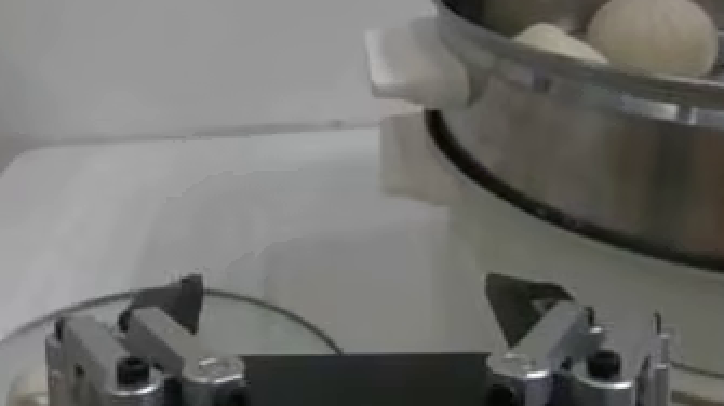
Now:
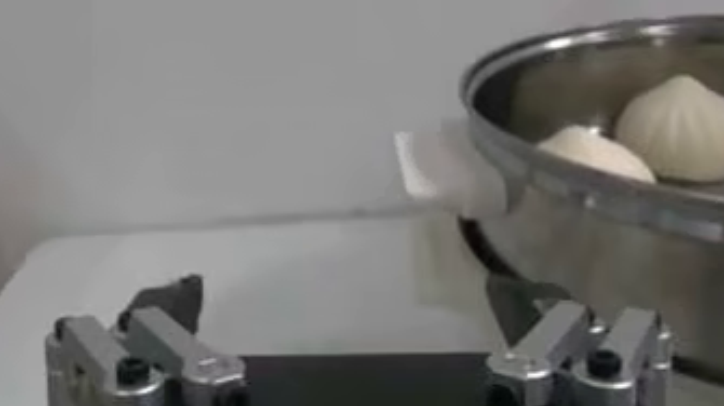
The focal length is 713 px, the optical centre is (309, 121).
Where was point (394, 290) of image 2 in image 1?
[368, 195]
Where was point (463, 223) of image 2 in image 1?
[432, 119]
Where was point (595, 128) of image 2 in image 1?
[566, 29]
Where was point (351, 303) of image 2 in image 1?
[325, 207]
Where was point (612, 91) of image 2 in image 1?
out of view
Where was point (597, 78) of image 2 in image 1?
out of view
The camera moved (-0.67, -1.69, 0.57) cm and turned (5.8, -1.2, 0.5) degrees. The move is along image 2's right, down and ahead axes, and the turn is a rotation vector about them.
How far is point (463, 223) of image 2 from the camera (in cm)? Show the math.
In image 1: (432, 119)
Lens distortion: small
Corrected for the turn = (432, 119) rotated by (-5.8, 1.2, -0.5) degrees = (448, 190)
Parallax in y = 190 - 223 = -33 px
Pixels from centre = 190 - 121 = 69 px
Depth = (focal length * move down - pixels from centre * move ahead) / parallax = (713 * (-1.69) - 69 * 0.57) / (-33) = (-1204.97 - 39.33) / (-33) = -1244.3 / (-33) = 37.7 cm
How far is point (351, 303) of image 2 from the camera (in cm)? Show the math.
In image 1: (325, 207)
Lens distortion: small
Corrected for the turn = (325, 207) rotated by (-5.8, 1.2, -0.5) degrees = (341, 281)
Parallax in y = 281 - 303 = -22 px
Pixels from centre = 281 - 121 = 160 px
Depth = (focal length * move down - pixels from centre * move ahead) / parallax = (713 * (-1.69) - 160 * 0.57) / (-22) = (-1204.97 - 91.2) / (-22) = -1296.17 / (-22) = 58.9 cm
